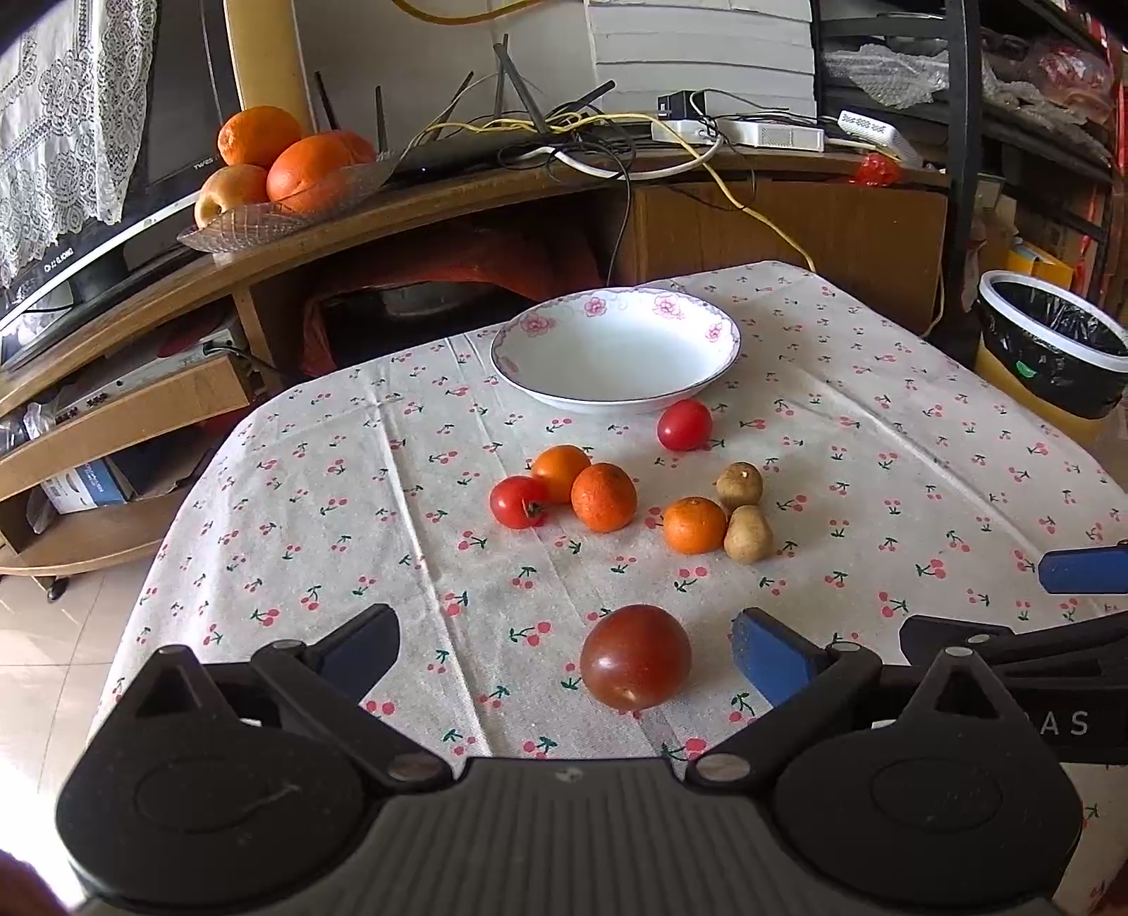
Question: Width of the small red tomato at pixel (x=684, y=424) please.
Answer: Roughly 3.4 centimetres.

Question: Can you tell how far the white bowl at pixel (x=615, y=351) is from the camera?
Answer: 39.2 centimetres.

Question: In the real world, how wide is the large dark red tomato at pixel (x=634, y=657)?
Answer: 4.2 centimetres or so.

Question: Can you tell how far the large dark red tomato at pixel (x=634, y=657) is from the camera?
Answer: Somewhere near 17.3 centimetres.

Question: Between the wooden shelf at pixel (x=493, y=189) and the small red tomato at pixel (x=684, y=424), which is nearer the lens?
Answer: Going with the small red tomato.

